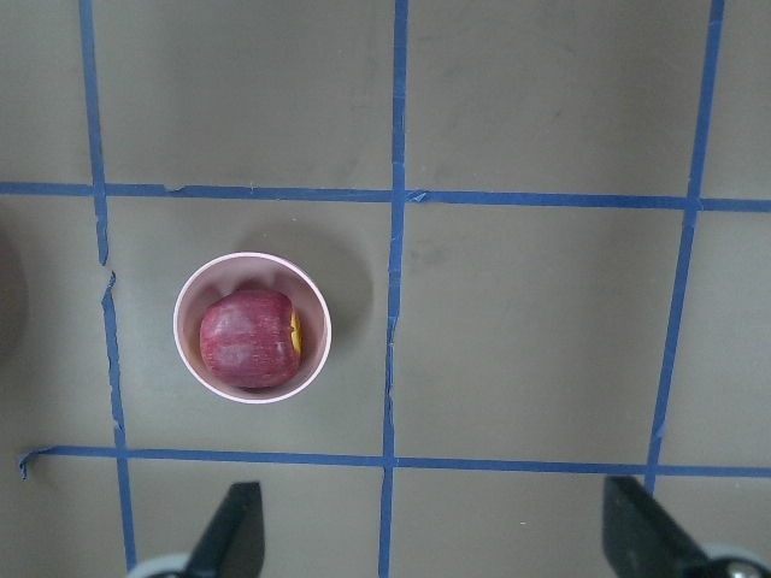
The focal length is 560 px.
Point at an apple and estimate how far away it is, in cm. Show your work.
Position in the image: (249, 330)
Opposite edges: (200, 338), (299, 338)
Apparent size = 299 − 200 = 99 px
Physical size ≈ 7.1 cm
Depth = focal length × physical size / apparent size = 560 × 7.1 / 99 = 40.2 cm
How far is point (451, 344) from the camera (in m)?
0.476
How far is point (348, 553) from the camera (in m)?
0.524
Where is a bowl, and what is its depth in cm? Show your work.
Position in the image: (234, 271)
Opposite edges: (174, 328), (330, 328)
Apparent size = 330 − 174 = 156 px
Physical size ≈ 11.8 cm
Depth = focal length × physical size / apparent size = 560 × 11.8 / 156 = 42.4 cm
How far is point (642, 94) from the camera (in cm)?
42.7
